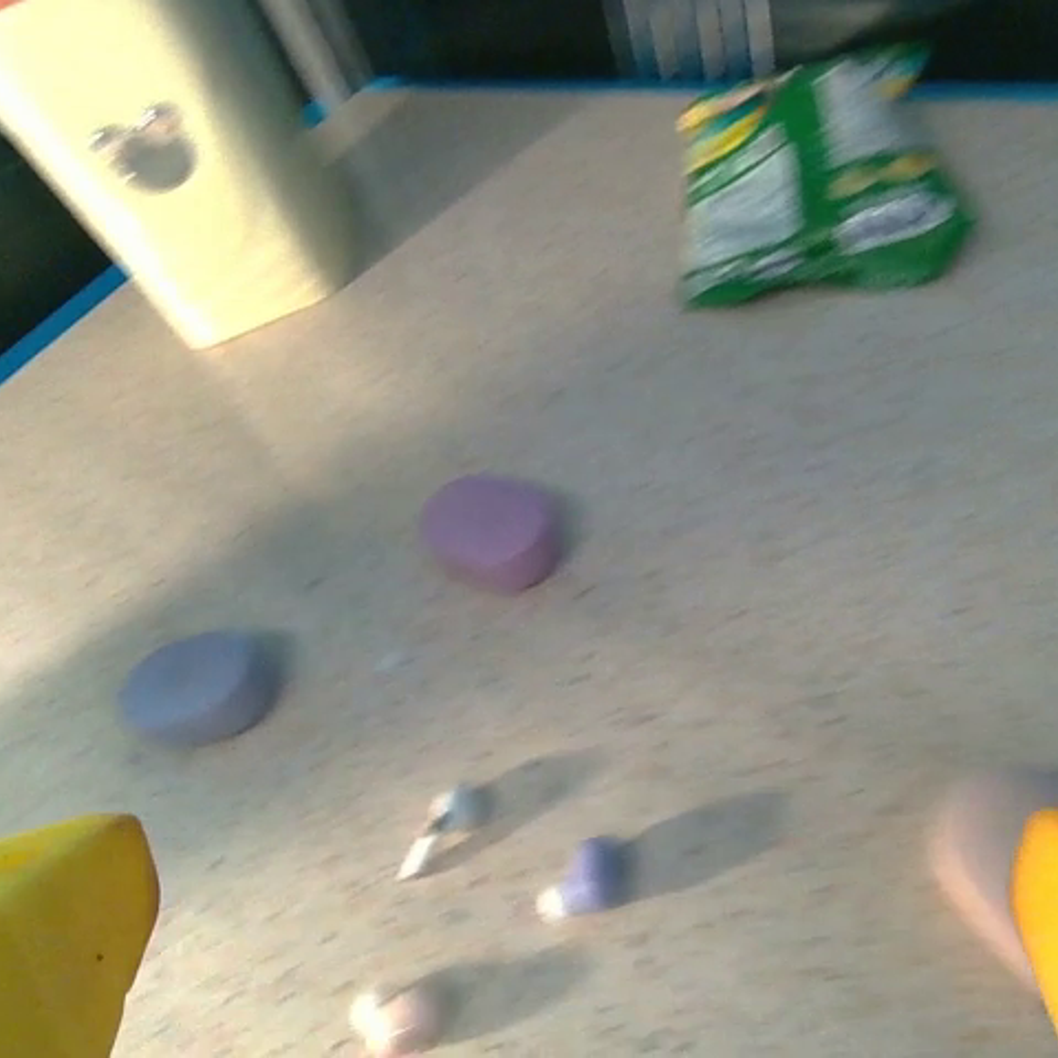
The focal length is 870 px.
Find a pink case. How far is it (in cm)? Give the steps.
Location: (979, 849)
Edges: (974, 930), (1040, 769)
Span in the image = sqrt((1040 - 974)^2 + (930 - 769)^2) = 174 px
True span ≈ 4.5 cm
Distance = focal length * true span / span in the image = 870 * 4.5 / 174 = 22.5 cm
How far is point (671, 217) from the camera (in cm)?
47.9
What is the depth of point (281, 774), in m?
0.33
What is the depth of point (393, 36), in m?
0.74
